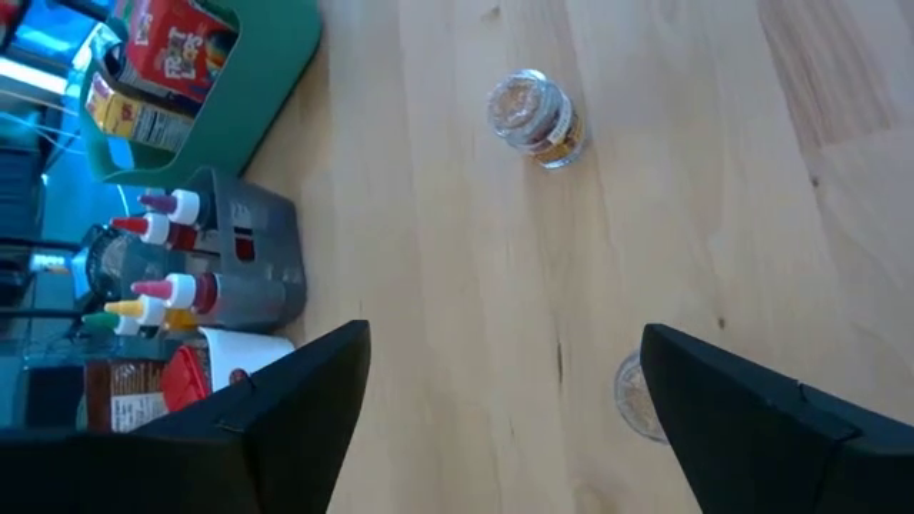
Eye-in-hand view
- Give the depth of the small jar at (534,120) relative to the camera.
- 0.241 m
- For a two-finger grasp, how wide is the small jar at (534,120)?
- 0.037 m
